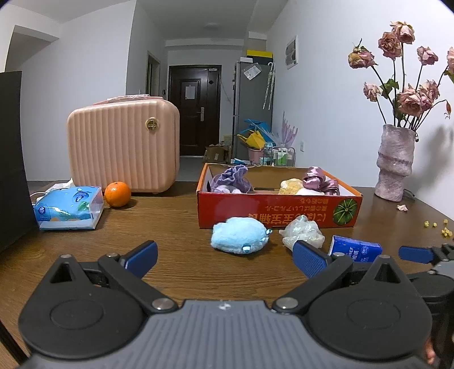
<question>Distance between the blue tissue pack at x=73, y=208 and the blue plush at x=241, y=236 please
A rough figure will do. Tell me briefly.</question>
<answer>About 304mm, straight-line.</answer>
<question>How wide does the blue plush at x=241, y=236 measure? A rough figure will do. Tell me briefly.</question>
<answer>Around 85mm across.</answer>
